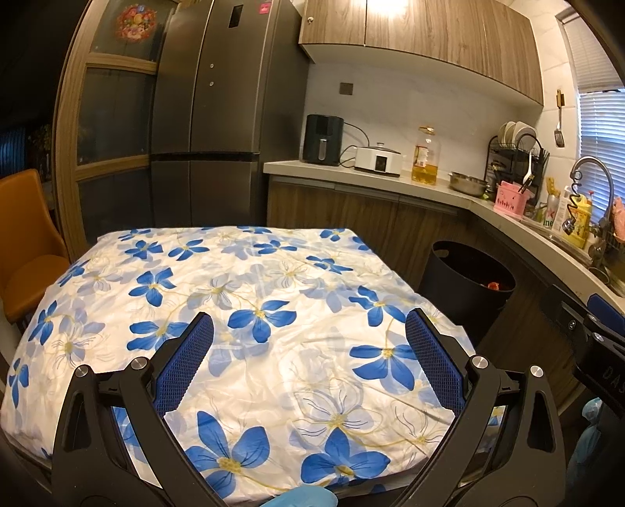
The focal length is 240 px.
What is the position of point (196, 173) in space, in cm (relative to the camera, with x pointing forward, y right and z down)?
(104.6, -56.4, -37.2)

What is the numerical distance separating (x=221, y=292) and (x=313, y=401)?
9.15 inches

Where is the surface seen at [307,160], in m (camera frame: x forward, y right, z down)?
(1.334, -0.016, -0.518)

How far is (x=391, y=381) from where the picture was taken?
0.851 feet

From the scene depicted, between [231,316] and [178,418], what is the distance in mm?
175

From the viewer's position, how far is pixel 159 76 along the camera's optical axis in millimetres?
886

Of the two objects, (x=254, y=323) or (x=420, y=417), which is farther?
(x=254, y=323)

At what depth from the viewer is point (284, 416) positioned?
20.4 centimetres

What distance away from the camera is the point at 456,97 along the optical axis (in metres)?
1.145

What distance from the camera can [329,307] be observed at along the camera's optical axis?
37.6 centimetres

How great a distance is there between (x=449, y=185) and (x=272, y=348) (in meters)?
1.489

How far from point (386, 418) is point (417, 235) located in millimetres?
953

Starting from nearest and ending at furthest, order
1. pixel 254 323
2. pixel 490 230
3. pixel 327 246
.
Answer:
pixel 254 323
pixel 327 246
pixel 490 230

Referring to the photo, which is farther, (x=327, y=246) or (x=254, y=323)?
(x=327, y=246)

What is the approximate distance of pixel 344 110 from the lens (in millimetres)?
1387

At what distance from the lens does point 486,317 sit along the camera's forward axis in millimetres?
360

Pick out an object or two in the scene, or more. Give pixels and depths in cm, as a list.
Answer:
- kitchen worktop [351,175]: 100.5 cm
- floral cloth [242,312]: 33.7 cm
- black trash bin [465,288]: 36.5 cm
- white cooker [378,158]: 116.3 cm
- black air fryer [324,139]: 124.2 cm

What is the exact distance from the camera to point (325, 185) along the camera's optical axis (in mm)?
1062
